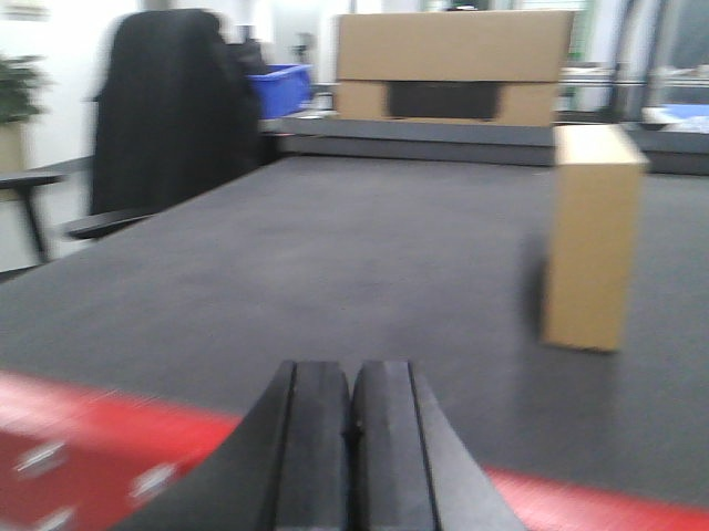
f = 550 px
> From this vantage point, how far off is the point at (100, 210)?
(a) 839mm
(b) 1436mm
b
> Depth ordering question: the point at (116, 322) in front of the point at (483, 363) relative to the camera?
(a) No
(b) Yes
a
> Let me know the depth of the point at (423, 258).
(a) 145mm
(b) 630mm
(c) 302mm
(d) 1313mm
b
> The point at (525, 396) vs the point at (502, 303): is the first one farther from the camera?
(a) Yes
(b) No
b
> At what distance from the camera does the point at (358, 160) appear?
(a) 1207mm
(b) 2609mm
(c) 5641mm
a
